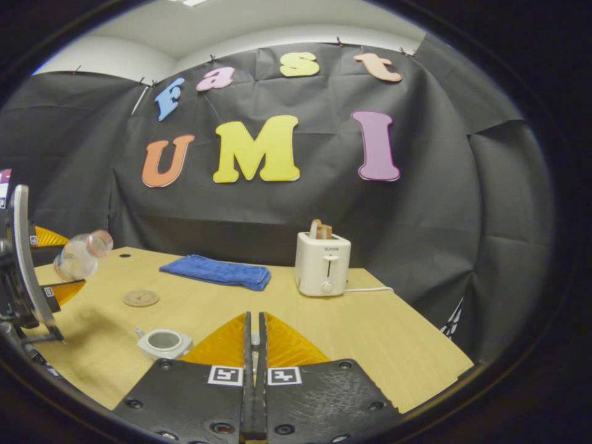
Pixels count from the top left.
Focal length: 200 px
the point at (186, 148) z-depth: 785 mm
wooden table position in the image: (386, 333)
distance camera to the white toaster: 470 mm
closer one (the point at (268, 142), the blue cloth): the blue cloth
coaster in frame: yes
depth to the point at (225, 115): 762 mm
